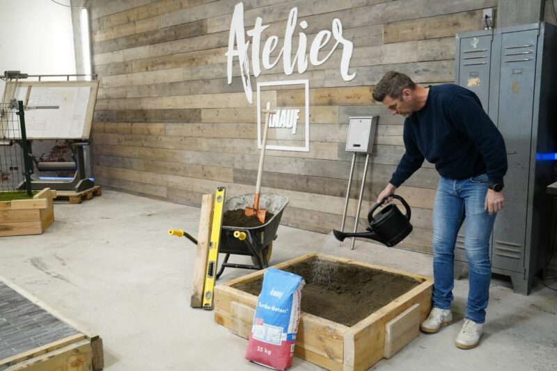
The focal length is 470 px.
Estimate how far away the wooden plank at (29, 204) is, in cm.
482.0
